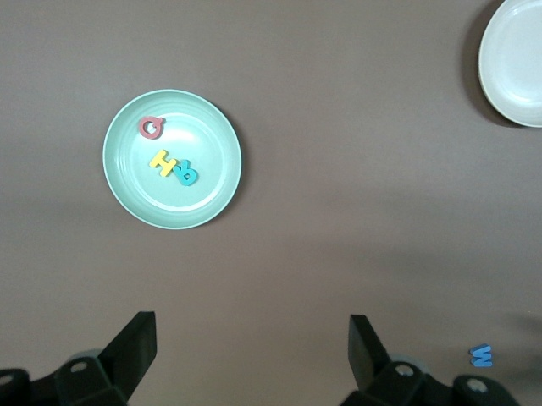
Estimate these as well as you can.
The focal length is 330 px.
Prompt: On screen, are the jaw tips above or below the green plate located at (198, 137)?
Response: In the photo, the jaw tips are below the green plate located at (198, 137).

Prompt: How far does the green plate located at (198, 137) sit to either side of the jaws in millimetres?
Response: 100 mm to the left, roughly.

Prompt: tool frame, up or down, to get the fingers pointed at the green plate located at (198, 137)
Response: Move the gripper up.

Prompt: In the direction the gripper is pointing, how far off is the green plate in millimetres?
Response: Approx. 329 mm.

